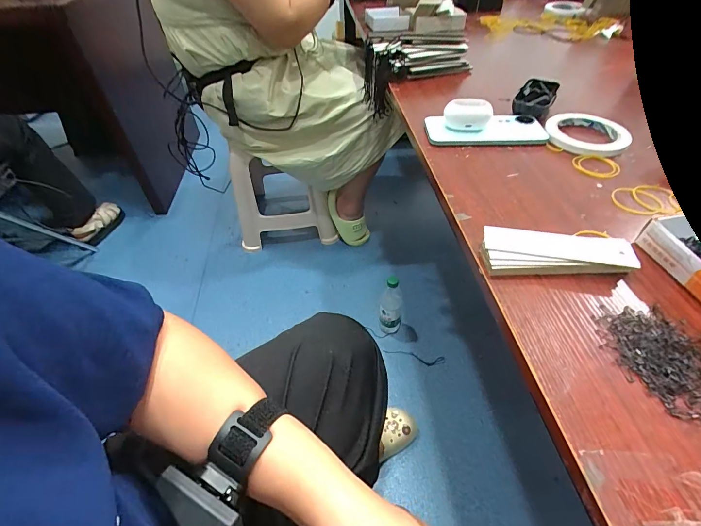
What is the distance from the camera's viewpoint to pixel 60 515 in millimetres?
144

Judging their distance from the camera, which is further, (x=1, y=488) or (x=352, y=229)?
(x=352, y=229)

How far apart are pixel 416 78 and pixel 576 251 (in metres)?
0.484

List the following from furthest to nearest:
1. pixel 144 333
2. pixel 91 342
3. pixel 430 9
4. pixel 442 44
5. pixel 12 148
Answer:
pixel 12 148, pixel 430 9, pixel 442 44, pixel 144 333, pixel 91 342

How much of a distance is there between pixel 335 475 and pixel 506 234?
251 millimetres

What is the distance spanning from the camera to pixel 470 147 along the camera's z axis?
0.479 meters

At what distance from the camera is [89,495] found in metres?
0.154

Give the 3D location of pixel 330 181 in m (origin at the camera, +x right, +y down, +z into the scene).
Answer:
(-0.064, -0.265, 1.109)

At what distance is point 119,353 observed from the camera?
0.765 ft

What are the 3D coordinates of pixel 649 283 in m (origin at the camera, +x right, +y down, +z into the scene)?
(0.268, 0.018, 0.308)

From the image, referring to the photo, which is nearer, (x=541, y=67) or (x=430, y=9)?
(x=430, y=9)

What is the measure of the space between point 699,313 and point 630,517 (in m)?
0.194

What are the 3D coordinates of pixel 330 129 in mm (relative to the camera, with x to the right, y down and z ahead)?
(-55, -375, 960)

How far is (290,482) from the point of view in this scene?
23.3cm

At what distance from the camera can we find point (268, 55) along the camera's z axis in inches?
35.73

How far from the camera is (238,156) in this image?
44.69 inches

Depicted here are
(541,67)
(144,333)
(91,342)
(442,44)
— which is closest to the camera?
(91,342)

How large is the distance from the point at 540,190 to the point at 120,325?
43.5cm

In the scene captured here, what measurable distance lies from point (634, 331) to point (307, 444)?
0.269 metres

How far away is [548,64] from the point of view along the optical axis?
100.3 cm

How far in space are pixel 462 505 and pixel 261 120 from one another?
110.4 cm

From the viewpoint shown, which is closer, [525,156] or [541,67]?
[525,156]

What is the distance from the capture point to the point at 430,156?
0.461 meters
